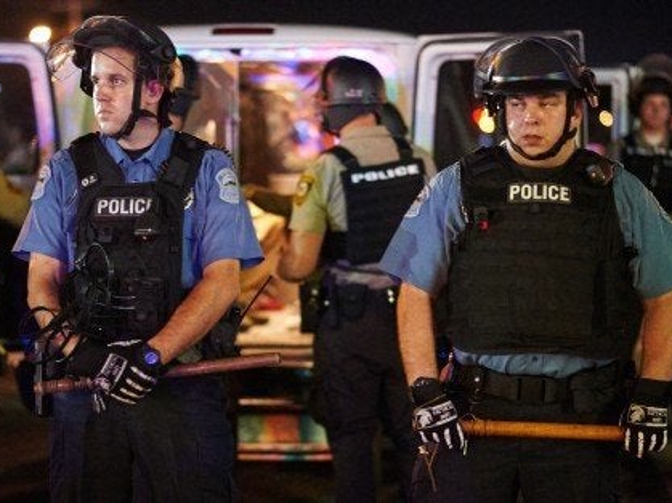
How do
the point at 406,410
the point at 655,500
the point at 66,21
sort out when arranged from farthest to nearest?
1. the point at 66,21
2. the point at 655,500
3. the point at 406,410

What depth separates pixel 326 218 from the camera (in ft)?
20.5

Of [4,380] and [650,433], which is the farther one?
[4,380]

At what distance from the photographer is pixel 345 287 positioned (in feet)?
20.1

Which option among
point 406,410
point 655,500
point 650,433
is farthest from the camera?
point 655,500

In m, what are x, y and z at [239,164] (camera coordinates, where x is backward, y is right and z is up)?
(-10.42, -0.67, 0.61)

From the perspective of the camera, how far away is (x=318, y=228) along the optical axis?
622cm

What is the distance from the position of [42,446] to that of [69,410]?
4.34 metres

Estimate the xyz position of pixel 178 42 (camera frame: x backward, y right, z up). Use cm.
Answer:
(-753, -80, 106)

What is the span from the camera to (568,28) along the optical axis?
17.5 m

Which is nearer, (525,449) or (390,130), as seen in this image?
(525,449)

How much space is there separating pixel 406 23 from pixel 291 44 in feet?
29.1

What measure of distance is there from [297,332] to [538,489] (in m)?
5.02

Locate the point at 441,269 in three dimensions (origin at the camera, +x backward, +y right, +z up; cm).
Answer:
(-422, 30, -5)

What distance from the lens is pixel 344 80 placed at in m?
6.32

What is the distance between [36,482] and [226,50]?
2.42 m

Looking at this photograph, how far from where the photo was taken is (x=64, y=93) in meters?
7.73

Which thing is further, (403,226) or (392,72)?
(392,72)

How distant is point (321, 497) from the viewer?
286 inches

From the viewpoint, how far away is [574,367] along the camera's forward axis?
415 cm

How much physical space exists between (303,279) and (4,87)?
322 cm

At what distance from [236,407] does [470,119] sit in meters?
2.13

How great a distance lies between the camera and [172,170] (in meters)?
4.28
